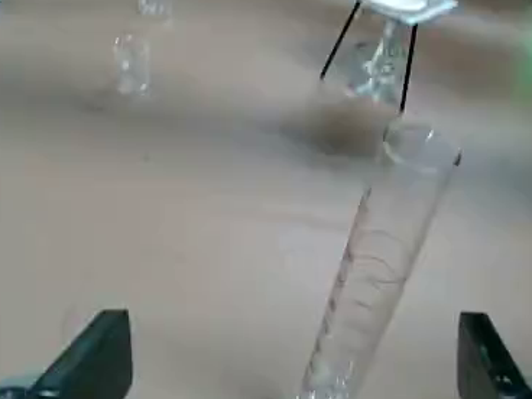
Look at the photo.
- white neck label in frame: No
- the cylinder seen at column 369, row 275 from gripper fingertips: 3.5 inches
